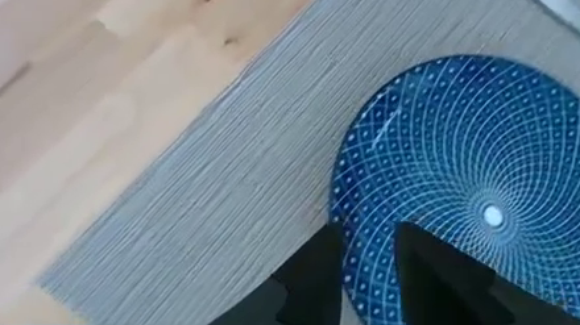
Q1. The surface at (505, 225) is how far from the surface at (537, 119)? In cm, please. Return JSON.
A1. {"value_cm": 8}

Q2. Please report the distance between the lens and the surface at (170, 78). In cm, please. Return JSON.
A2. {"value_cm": 29}

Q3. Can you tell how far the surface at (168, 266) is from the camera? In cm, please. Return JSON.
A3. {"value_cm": 26}

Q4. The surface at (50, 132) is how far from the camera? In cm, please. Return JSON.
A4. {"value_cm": 27}

